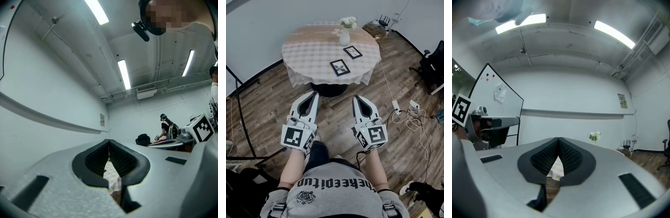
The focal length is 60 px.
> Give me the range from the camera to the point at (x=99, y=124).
Estimated at 263 centimetres.
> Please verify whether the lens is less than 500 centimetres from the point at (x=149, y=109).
yes
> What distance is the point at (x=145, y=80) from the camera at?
Its depth is about 271 centimetres.
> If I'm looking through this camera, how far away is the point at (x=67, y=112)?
137 centimetres, roughly.
